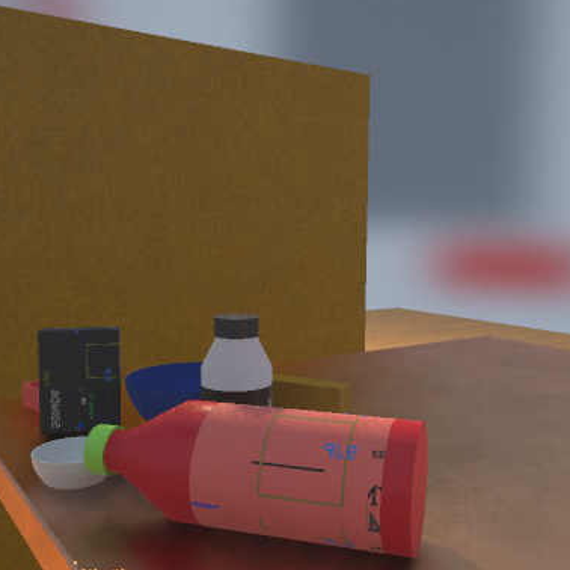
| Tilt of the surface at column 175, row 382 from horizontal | 65 degrees |
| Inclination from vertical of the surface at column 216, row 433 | 48 degrees |
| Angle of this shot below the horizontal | 5 degrees |
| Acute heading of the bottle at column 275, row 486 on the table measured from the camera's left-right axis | 19 degrees |
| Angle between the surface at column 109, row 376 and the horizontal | 90 degrees |
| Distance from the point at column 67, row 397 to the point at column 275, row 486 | 279 millimetres |
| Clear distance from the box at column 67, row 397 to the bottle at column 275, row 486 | 140 millimetres |
